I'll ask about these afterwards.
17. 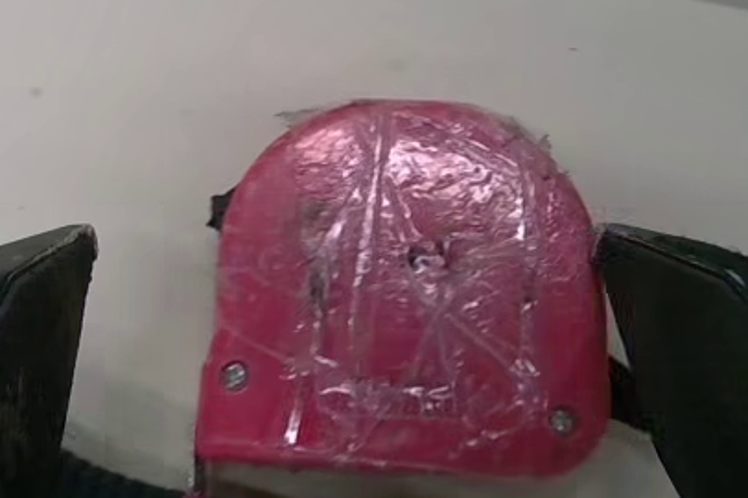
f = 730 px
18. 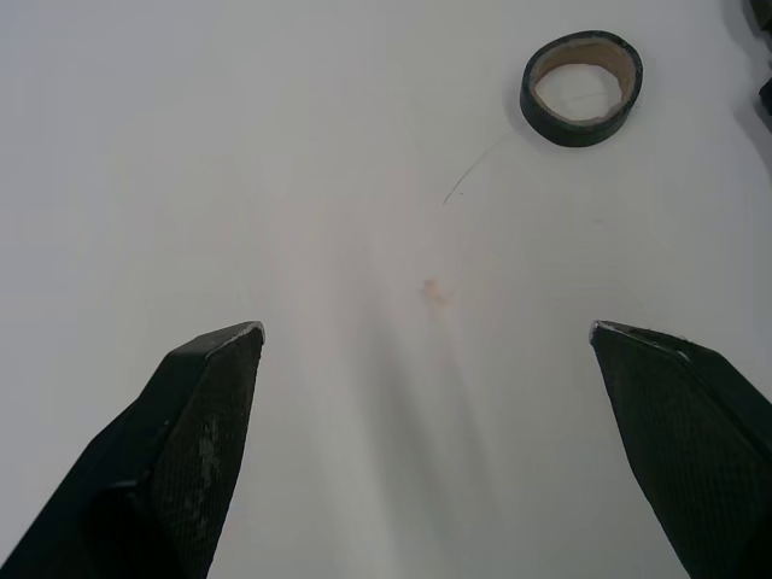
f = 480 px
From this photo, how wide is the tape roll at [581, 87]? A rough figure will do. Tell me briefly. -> Best guess: 4 centimeters.
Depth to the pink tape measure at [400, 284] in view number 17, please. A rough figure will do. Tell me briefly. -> Roughly 10 centimeters.
